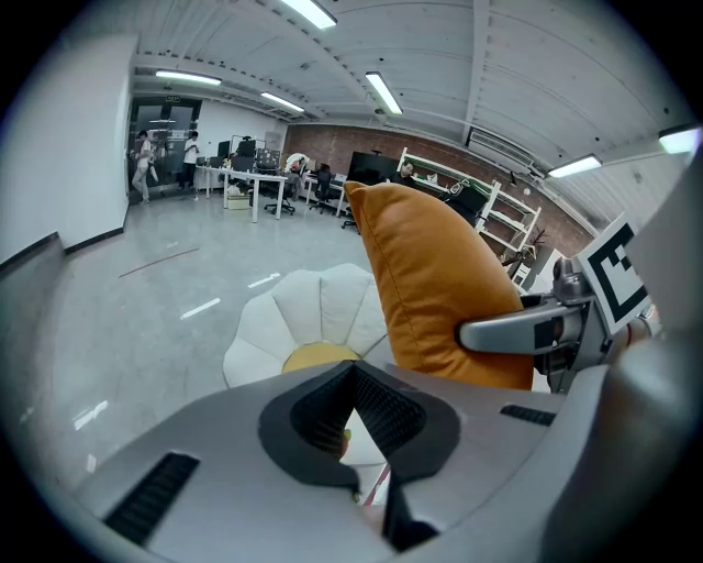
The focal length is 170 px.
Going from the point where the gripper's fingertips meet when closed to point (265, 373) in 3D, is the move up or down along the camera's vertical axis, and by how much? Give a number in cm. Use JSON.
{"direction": "down", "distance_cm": 29.5}

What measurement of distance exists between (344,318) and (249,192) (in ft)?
11.578

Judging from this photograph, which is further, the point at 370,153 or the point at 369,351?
the point at 370,153

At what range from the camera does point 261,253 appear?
1.764 m

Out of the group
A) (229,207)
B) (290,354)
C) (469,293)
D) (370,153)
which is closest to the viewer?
(469,293)

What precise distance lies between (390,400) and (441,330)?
0.095m

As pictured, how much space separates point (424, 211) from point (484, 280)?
0.305 feet

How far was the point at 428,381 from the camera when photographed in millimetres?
76

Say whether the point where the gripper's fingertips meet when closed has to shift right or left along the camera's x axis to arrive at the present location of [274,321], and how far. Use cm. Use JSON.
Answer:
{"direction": "left", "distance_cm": 33.2}

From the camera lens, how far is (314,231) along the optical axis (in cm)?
275.4

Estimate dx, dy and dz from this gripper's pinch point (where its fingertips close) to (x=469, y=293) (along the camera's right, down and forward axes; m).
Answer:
(0.100, -0.042, 0.022)

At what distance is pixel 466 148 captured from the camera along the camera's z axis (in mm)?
2653

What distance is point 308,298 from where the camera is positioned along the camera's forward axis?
2.428ft

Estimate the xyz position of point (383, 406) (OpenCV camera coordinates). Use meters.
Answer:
(0.017, 0.066, 0.074)

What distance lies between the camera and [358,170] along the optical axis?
3.604m

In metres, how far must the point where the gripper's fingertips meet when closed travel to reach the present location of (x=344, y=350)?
0.723

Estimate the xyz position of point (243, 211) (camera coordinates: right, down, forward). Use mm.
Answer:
(-2036, -1311, 2687)

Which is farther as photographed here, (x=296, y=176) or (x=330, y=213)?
(x=330, y=213)

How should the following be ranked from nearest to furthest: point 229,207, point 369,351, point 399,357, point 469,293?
point 469,293
point 399,357
point 369,351
point 229,207

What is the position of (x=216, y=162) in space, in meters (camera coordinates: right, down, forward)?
(-2.706, -2.401, 2.369)

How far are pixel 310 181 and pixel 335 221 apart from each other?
5.206 feet

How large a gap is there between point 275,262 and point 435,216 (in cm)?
178.7

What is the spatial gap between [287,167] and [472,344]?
3.856m

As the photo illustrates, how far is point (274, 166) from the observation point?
214.9cm

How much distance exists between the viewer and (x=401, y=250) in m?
0.162

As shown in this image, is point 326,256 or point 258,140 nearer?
point 326,256

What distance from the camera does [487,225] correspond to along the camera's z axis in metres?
2.878
